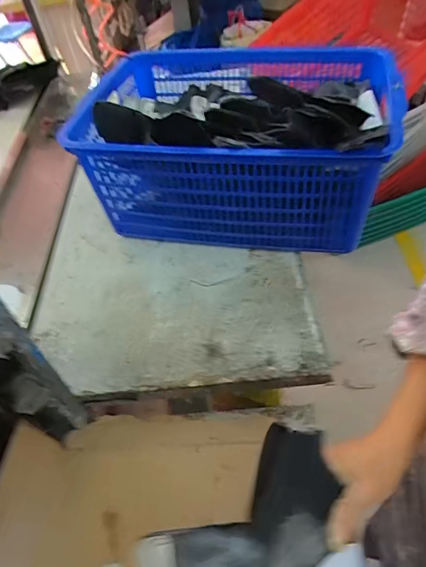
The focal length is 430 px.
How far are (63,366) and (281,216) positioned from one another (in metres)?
0.45

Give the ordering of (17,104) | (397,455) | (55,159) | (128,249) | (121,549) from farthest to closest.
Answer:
(17,104) > (55,159) > (128,249) > (121,549) > (397,455)

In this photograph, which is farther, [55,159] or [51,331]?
[55,159]

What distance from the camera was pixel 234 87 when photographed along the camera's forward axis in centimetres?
93.7

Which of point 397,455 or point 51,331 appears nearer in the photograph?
point 397,455

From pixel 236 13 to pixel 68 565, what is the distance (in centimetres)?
254.5

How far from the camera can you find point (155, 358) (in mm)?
714

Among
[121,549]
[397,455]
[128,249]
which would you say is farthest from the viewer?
[128,249]

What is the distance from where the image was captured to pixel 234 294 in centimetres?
78.2

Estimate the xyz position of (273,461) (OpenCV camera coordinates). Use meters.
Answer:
(0.055, 0.164, 0.398)

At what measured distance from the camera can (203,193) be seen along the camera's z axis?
74.6cm

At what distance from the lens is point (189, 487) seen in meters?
0.65

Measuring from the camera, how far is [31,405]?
58.2 cm

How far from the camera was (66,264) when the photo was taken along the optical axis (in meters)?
0.89

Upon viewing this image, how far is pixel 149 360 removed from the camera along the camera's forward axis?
28.00 inches

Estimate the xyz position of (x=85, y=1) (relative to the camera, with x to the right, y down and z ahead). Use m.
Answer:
(-0.416, -0.917, 1.400)

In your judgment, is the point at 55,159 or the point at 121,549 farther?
the point at 55,159

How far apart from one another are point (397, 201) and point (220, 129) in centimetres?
118.2

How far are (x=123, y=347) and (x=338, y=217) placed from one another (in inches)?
17.02

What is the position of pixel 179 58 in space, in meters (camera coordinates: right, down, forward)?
(-0.076, -0.509, 0.973)

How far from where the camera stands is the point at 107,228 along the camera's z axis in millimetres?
927

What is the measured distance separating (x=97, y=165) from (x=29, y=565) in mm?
611

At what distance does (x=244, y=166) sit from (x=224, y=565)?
0.53m
